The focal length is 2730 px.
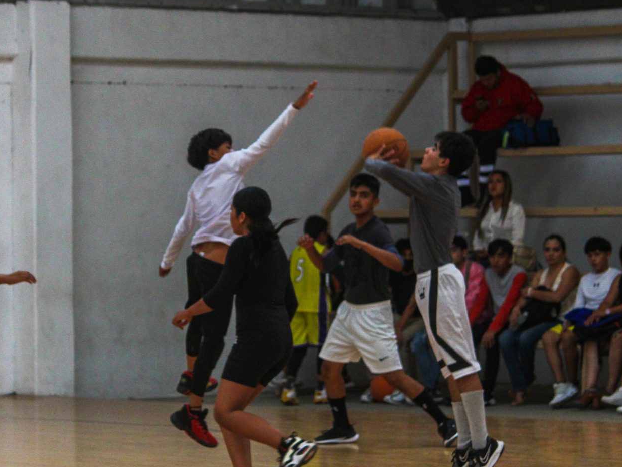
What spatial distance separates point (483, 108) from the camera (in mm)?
22765

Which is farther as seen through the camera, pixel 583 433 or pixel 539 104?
pixel 539 104

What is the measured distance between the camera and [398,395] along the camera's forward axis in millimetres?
20778

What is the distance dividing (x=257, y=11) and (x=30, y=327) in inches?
138

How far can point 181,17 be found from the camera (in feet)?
73.5

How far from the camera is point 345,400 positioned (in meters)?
19.5

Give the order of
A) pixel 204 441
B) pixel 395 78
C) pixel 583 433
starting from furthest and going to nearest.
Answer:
pixel 395 78, pixel 583 433, pixel 204 441

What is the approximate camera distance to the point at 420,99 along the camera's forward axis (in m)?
24.3

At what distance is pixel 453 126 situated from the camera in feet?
78.4

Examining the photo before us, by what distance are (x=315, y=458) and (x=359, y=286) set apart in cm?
150

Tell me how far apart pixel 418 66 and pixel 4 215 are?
4.69m

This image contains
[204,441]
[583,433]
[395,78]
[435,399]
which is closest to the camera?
[204,441]

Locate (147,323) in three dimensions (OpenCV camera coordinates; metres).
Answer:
(-1.34, 0.73, 22.27)

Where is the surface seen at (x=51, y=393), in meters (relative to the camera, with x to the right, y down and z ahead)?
(-2.03, 1.25, 21.40)

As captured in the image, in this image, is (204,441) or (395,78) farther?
(395,78)

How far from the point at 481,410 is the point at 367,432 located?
4495 mm

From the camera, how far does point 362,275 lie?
1578cm

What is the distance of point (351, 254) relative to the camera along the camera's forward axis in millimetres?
15868

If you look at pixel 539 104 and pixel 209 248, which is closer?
pixel 209 248

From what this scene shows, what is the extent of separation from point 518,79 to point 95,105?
11.7 feet

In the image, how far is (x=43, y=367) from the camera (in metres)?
21.4

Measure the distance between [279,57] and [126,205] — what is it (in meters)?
1.99

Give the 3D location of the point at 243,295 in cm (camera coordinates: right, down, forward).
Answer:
(-29, 27, 1173)
